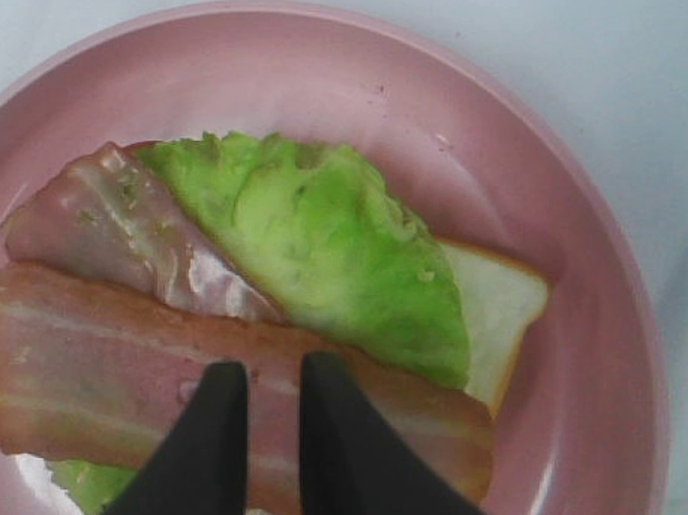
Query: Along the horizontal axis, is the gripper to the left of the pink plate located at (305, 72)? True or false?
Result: true
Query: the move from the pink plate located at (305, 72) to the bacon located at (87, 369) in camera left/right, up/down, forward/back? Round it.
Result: left: 6 cm, then down: 8 cm, then back: 2 cm
